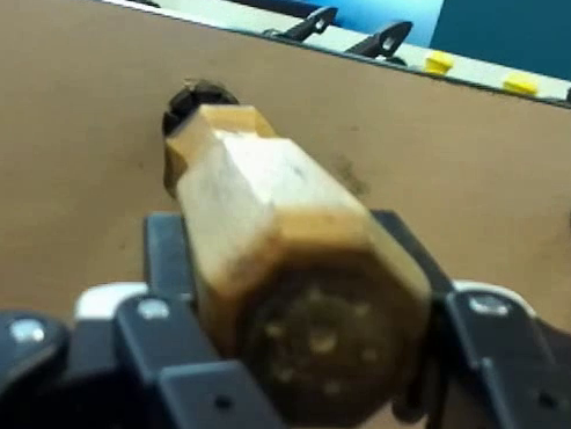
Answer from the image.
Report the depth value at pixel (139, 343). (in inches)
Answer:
4.5 in
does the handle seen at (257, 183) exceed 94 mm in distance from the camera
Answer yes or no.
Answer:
yes
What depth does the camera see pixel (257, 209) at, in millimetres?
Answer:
133 mm
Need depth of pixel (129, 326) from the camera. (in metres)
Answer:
0.120 m
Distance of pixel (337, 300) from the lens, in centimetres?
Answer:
12.5 cm
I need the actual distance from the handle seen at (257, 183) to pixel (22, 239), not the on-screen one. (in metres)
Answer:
0.181 m
